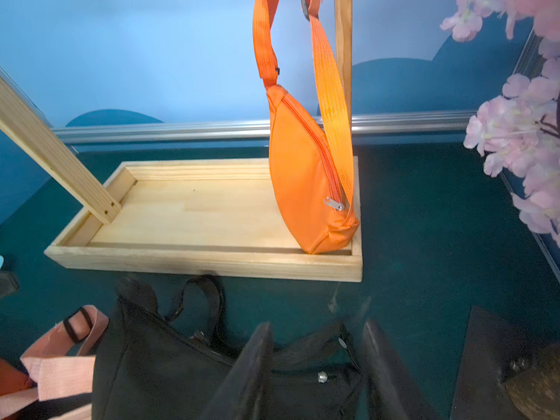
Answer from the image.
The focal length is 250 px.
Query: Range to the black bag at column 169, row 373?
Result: 34.2 cm
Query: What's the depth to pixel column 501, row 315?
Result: 33.0 cm
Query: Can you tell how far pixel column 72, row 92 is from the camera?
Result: 70.0 cm
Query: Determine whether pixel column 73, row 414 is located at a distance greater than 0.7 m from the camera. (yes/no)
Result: no
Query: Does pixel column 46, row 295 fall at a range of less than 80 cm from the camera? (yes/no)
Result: yes
